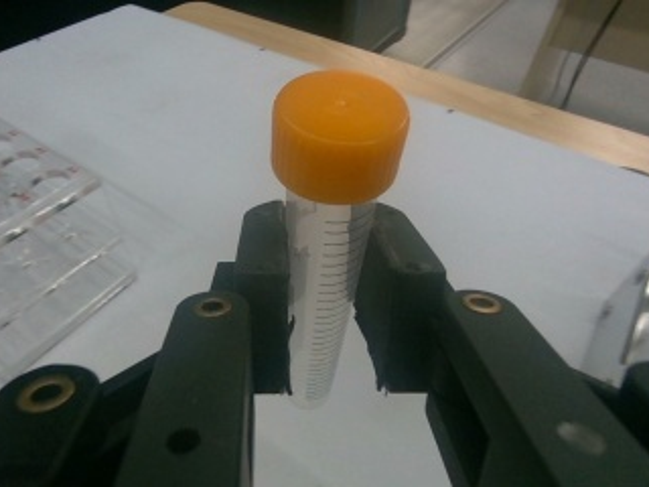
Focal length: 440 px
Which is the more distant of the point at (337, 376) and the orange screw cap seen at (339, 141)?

point at (337, 376)

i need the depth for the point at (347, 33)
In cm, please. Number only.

148.4

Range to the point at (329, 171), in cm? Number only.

5.7

